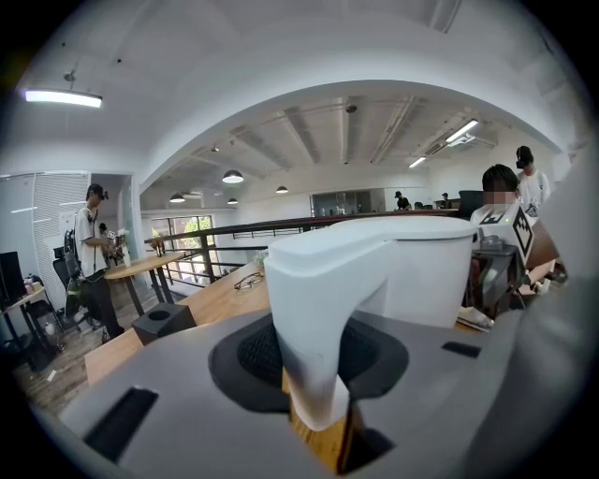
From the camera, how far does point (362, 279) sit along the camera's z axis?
2.75 inches

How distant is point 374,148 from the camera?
433.7 cm

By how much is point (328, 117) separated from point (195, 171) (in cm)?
466.4

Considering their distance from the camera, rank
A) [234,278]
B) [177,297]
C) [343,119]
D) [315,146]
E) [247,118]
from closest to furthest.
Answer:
[234,278]
[247,118]
[177,297]
[343,119]
[315,146]

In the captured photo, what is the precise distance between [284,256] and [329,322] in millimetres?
40

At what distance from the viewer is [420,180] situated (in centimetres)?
466.3

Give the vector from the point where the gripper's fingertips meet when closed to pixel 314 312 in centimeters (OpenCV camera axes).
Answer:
(-0.1, -1.8, -4.8)

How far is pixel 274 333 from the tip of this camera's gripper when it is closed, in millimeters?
40

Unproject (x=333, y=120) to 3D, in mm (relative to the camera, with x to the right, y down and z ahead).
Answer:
(843, -3087, 2974)

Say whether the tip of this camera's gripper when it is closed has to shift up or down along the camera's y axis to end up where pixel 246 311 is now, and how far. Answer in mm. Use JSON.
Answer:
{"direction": "down", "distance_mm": 157}

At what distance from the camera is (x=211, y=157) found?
359.5 cm

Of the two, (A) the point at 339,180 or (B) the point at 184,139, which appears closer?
(B) the point at 184,139

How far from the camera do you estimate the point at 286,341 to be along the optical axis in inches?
2.87

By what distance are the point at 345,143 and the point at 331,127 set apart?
2.998 ft

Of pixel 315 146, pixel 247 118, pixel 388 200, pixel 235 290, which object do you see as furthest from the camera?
pixel 388 200

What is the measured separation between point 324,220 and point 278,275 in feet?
3.46

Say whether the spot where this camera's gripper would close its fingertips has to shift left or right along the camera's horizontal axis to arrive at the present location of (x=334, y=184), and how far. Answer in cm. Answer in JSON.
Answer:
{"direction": "right", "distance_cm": 136.7}

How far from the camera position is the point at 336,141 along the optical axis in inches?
159.64

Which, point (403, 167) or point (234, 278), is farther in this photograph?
point (403, 167)

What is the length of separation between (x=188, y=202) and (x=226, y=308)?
237.43 inches

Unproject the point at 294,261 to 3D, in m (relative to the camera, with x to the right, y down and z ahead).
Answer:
(-0.003, 0.010, 0.064)

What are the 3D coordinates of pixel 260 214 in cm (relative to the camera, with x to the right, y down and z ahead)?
(-184.4, -112.2, 626.8)

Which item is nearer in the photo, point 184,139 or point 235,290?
point 235,290

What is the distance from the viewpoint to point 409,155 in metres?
4.38

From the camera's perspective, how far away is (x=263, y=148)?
156.91 inches

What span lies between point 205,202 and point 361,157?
662.2 centimetres

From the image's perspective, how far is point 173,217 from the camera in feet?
13.75
